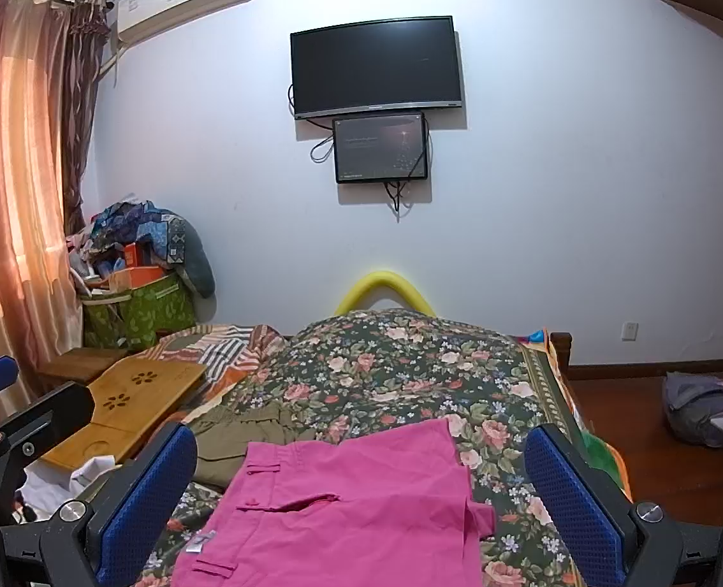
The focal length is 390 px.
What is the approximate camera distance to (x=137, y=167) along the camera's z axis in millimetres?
1902

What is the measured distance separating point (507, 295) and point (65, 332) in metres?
2.133

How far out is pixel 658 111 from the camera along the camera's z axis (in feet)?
4.400

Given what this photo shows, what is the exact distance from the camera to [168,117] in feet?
5.903

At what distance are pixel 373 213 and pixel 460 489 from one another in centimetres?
144.9

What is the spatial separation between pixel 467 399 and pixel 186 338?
1.073 meters

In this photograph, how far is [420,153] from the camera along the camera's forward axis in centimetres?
156.9

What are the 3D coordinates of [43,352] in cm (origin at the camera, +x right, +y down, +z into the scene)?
(-149.3, 24.6, 139.3)

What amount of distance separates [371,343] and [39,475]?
2.999 ft

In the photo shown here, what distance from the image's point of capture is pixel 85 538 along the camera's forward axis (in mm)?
59

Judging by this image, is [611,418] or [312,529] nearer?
[312,529]

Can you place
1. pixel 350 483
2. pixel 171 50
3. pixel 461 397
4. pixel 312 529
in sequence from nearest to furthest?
pixel 312 529
pixel 350 483
pixel 461 397
pixel 171 50

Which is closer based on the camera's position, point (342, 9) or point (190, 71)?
point (342, 9)

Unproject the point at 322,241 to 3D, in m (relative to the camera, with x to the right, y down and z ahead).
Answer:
(-0.180, -0.245, 1.831)

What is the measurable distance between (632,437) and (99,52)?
346.3 centimetres

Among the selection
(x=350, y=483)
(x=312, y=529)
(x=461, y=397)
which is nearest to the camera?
(x=312, y=529)

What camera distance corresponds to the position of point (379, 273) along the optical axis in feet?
5.922

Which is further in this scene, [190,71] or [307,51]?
[190,71]

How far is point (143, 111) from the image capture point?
1.816 metres

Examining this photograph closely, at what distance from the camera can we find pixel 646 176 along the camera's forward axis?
1.446 m

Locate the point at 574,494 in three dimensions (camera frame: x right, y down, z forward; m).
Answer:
(0.055, 0.051, 0.082)

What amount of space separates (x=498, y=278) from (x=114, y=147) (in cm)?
224.4

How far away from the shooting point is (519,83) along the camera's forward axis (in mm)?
1468
